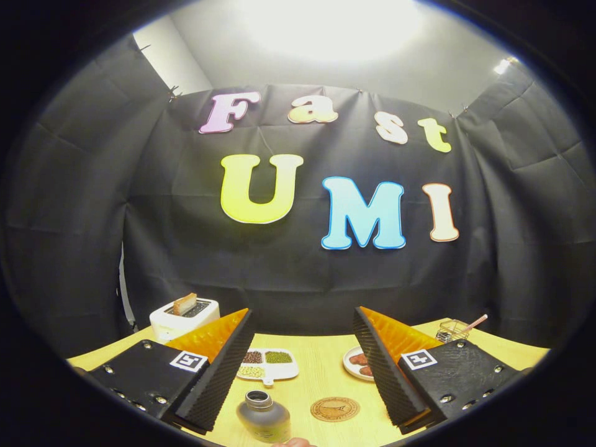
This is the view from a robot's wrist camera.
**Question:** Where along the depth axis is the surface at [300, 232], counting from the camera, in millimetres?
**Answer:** 694 mm.

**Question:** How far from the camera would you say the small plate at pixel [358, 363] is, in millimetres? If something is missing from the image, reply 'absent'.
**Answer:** 374 mm.

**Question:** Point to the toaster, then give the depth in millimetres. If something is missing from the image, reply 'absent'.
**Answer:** [185, 317], 347 mm

